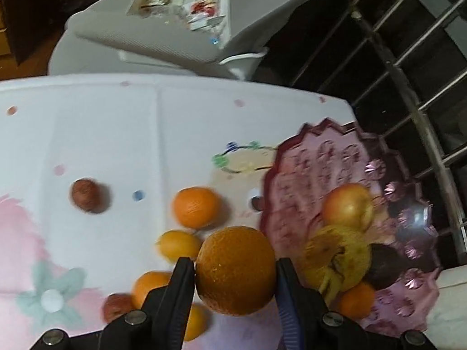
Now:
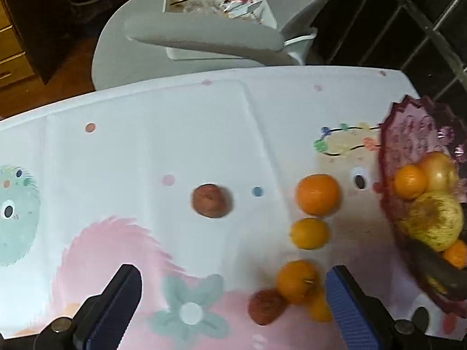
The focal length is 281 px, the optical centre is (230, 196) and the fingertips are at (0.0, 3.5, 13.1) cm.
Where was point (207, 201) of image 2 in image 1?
[79, 194]
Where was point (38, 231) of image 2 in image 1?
out of view
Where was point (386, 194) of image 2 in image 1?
[266, 219]
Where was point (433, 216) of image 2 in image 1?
[329, 252]
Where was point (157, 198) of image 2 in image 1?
[46, 185]
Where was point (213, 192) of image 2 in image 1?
[87, 187]
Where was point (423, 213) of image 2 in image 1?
[319, 247]
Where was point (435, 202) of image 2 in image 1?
[336, 237]
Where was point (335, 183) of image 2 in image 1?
[220, 200]
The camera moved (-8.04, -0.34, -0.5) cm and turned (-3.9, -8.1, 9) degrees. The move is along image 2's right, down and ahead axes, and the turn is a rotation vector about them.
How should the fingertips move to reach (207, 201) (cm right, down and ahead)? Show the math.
Match in image 1: (79, 194)
Lens distortion: too large to triangulate
Depth ≈ 24.6 cm
Right of the camera = (x - centre x) · depth / focal length = (207 - 230) · 24.6 / 281 = -2.0 cm
Down from the camera = (y - centre y) · depth / focal length = (201 - 196) · 24.6 / 281 = 0.4 cm
From the fingertips = (right, down, depth) - fingertips = (-2.0, 0.4, 24.6) - (0.0, 3.5, 13.1) = (-2.0, -3.1, 11.5) cm
If I closed now, would that point be between the fingertips? no
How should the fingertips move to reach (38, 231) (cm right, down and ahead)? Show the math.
Match in image 1: out of view, so can't triangulate
Depth ≈ 23.5 cm
Right of the camera ≈ -19.5 cm
Down from the camera ≈ 3.6 cm
From the fingertips = (right, down, depth) - fingertips = (-19.5, 3.6, 23.5) - (0.0, 3.5, 13.1) = (-19.5, 0.1, 10.4) cm
If I closed now, would that point be between the fingertips? no
